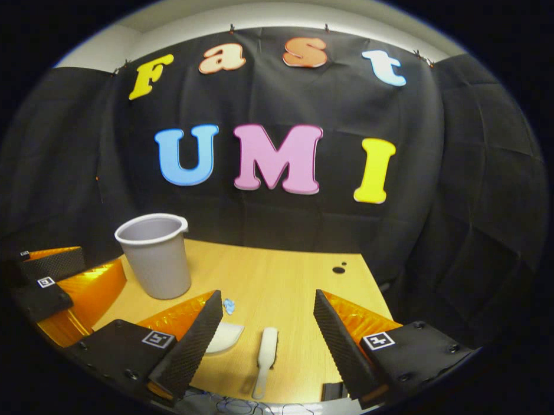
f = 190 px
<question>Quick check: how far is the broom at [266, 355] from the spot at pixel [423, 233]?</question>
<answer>~97.8 cm</answer>
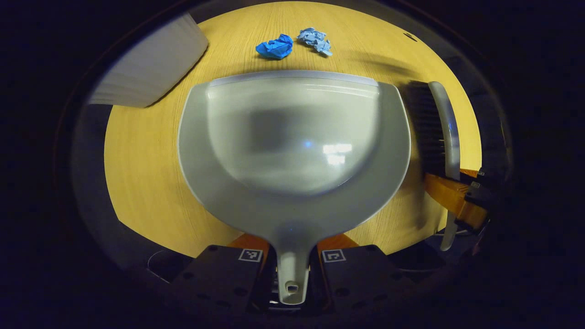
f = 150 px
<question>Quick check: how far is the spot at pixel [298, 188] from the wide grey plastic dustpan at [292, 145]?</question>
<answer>~4.6 cm</answer>
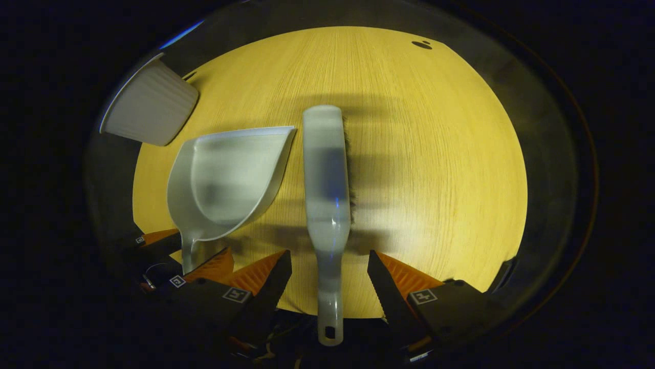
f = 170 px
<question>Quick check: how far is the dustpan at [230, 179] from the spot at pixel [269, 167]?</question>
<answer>~6.2 cm</answer>
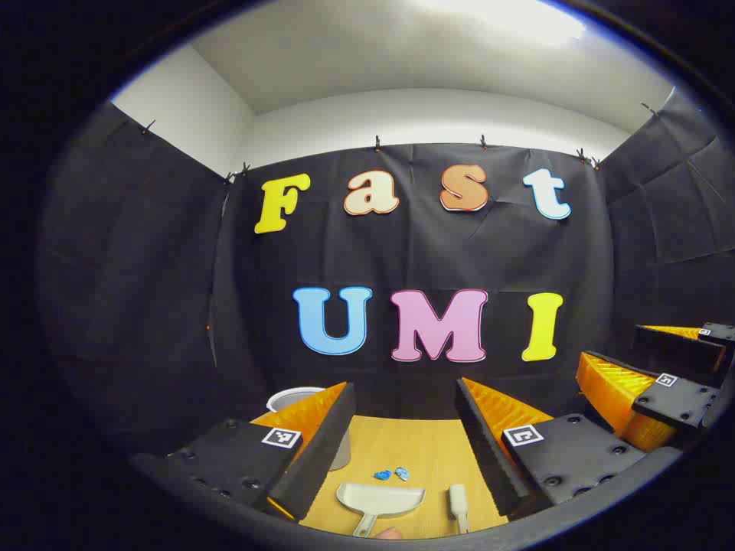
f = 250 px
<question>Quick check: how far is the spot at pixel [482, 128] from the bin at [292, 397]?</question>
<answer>~150.1 cm</answer>
